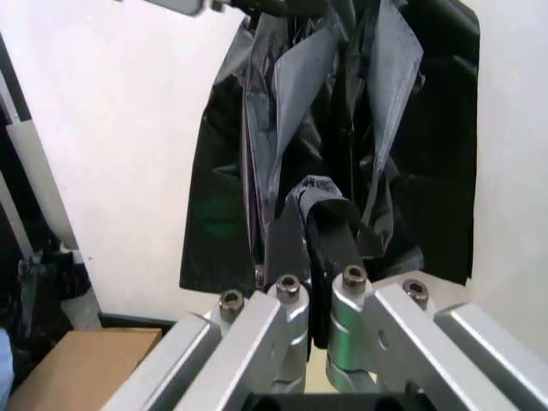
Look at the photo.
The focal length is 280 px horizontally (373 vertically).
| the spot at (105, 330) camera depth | 74 cm |
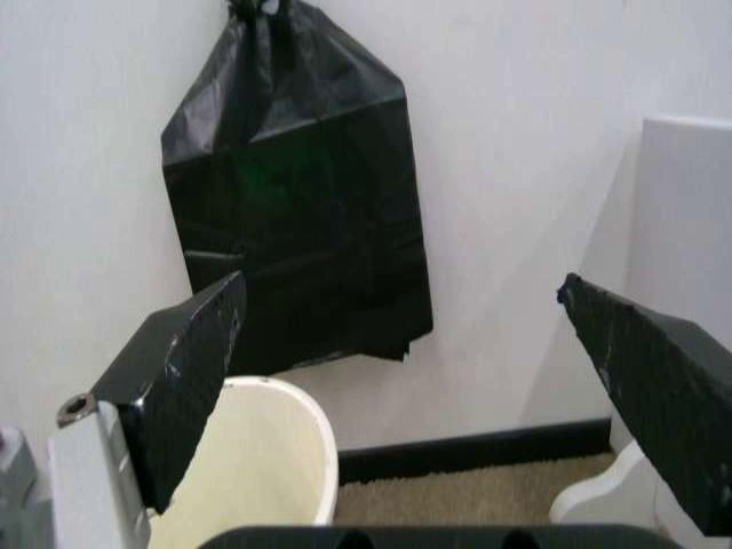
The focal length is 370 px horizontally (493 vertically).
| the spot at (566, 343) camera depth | 59 cm |
